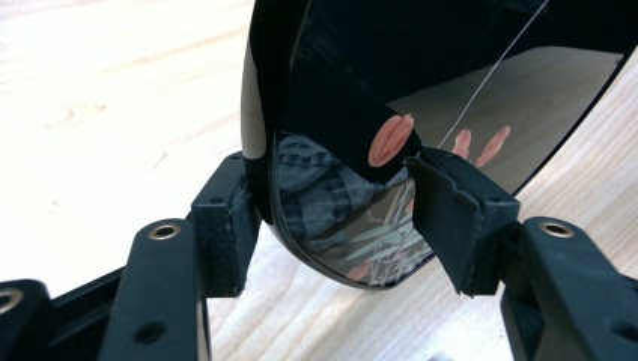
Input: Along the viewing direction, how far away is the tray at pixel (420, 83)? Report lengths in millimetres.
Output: 85 mm
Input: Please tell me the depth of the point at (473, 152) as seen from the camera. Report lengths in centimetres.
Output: 12.7 cm
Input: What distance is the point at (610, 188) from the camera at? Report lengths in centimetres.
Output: 23.7 cm
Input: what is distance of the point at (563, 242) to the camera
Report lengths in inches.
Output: 2.6 in
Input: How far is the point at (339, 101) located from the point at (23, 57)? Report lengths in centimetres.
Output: 28.8 cm
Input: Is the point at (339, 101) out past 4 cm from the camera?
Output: yep
